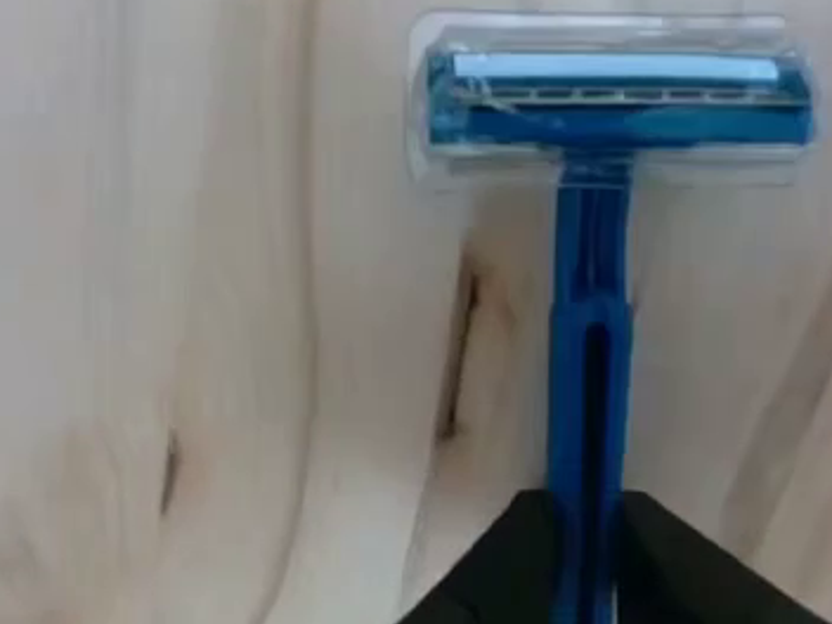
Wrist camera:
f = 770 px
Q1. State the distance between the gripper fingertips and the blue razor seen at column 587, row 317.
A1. About 30 mm.

